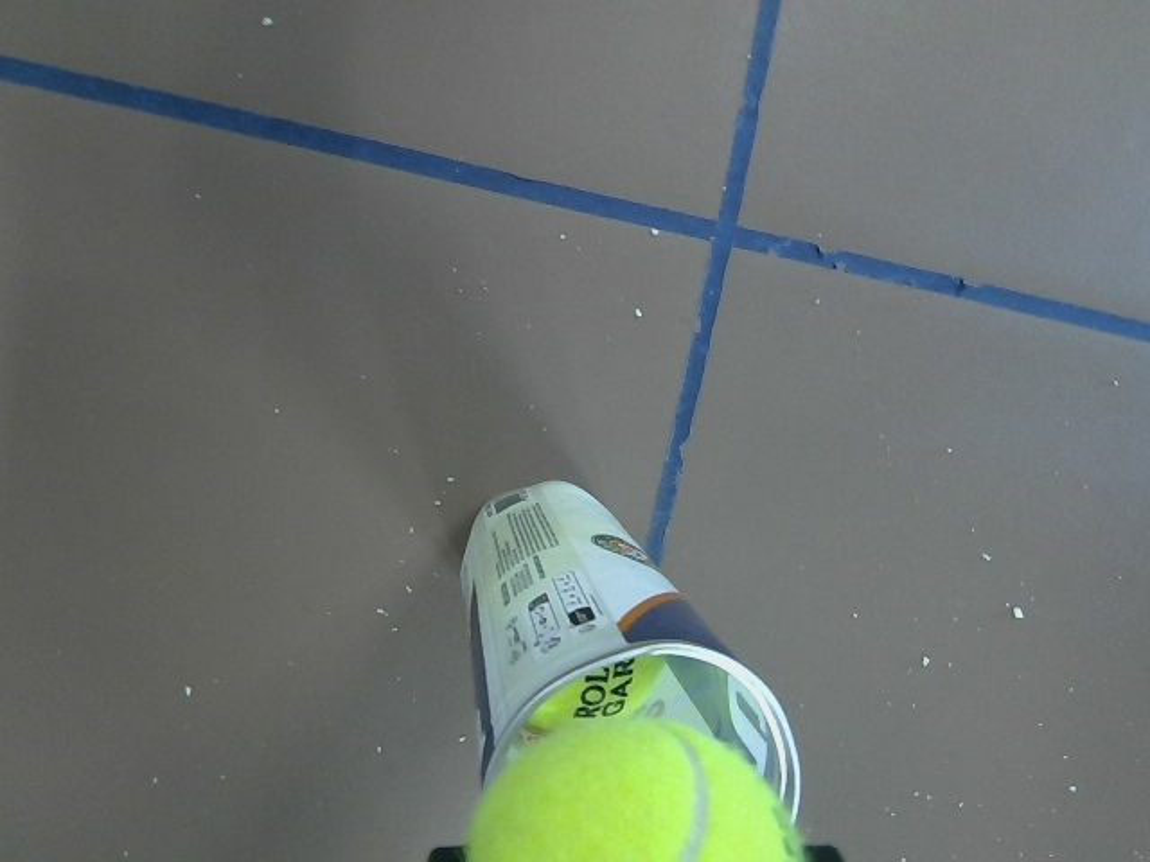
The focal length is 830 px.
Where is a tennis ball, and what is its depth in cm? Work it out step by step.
Location: (640, 789)
Endpoints: (486, 790), (771, 790)
Size in pixels = 771 - 486 = 285 px
Physical size ≈ 5.6 cm
Depth = focal length · physical size / size in pixels = 830 · 5.6 / 285 = 16.3 cm
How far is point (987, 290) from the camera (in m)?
0.414
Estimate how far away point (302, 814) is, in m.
0.399
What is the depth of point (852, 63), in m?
0.387
